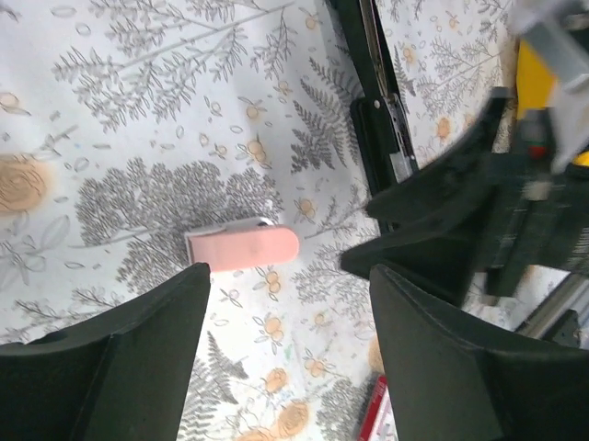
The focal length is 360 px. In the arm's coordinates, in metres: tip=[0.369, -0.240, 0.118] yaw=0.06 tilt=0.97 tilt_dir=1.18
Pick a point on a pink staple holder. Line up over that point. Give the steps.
Pink staple holder: at (250, 243)
Spot straight below the gripper: (223, 253)
Error right in the image ~ 0.014 m
Error up in the image ~ 0.006 m
Image right, in the arm's axes = (cos(yaw), sin(yaw)) = (cos(0.06), sin(0.06)) = (0.998, 0.060)
Image up, in the arm's axes = (-sin(yaw), cos(yaw)) = (-0.060, 0.998)
Move = error right * image right + error up * image up = 0.014 * (0.998, 0.060) + 0.006 * (-0.060, 0.998) = (0.014, 0.007) m
Target = tip + move = (0.369, -0.240) + (0.014, 0.007) = (0.383, -0.233) m
Length of the move = sqrt(0.014**2 + 0.007**2) = 0.016 m
Already lined up (within 0.02 m)? 0.016 < 0.02, so yes
